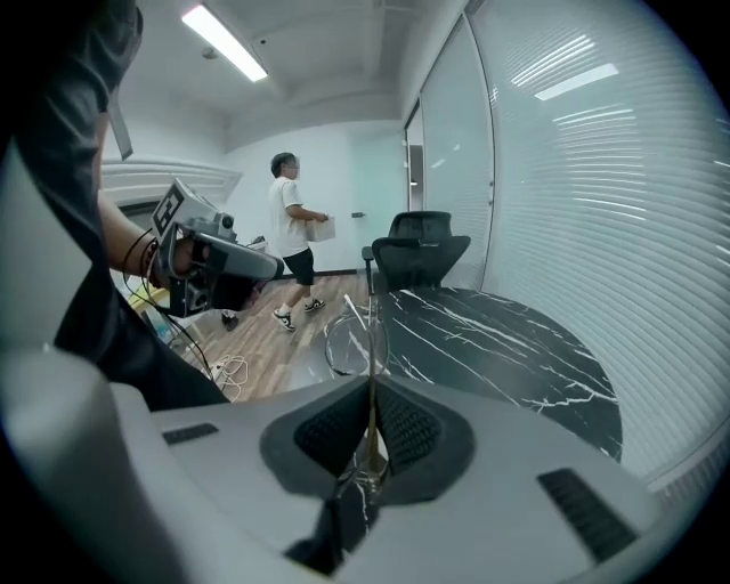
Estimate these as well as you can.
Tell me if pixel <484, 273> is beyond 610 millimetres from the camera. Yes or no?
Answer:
Yes.
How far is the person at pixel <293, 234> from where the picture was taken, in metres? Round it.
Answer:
Approximately 1.38 metres.
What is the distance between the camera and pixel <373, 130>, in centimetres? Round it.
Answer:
Approximately 212 centimetres.
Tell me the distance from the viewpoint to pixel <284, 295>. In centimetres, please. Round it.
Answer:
Approximately 230 centimetres.
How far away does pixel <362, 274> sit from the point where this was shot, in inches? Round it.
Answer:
Approximately 113 inches.
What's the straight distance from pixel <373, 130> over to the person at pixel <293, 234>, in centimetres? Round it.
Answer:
Approximately 227 centimetres.
